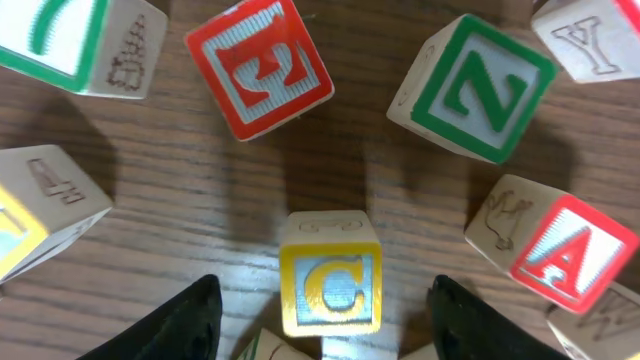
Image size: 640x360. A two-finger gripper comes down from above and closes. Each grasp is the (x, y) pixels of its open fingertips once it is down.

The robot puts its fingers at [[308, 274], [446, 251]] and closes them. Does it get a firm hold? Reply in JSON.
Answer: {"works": false, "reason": "finger_hits_object"}

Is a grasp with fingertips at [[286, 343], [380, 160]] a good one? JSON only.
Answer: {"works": true}

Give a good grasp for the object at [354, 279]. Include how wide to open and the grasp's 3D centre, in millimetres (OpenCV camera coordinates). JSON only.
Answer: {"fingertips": [[257, 259], [401, 253]], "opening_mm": 52, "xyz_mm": [3, 27, 116]}

